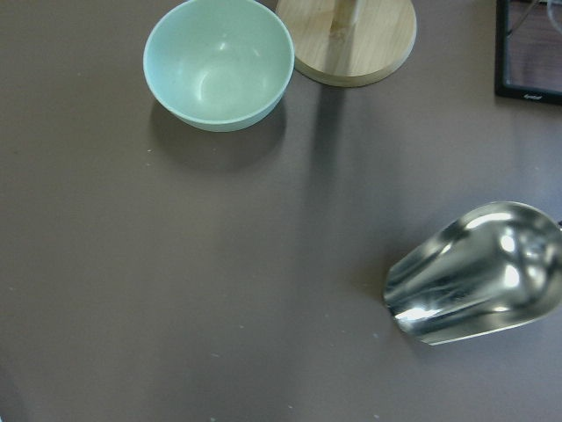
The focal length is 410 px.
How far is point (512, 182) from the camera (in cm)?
38.7
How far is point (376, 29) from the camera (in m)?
0.425
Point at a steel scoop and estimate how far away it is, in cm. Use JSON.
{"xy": [486, 276], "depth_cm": 33.9}
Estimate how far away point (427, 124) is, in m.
0.405
